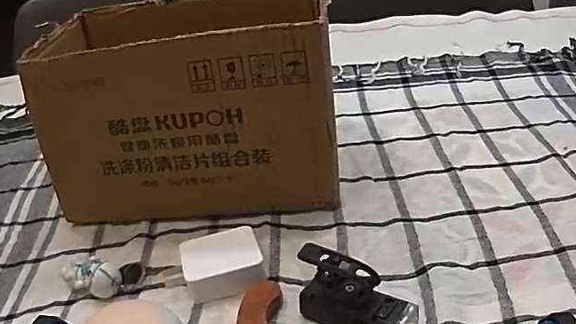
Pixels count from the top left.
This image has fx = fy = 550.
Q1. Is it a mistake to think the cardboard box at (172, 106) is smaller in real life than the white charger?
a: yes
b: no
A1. a

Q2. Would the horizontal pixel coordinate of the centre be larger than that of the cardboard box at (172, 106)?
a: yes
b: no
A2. a

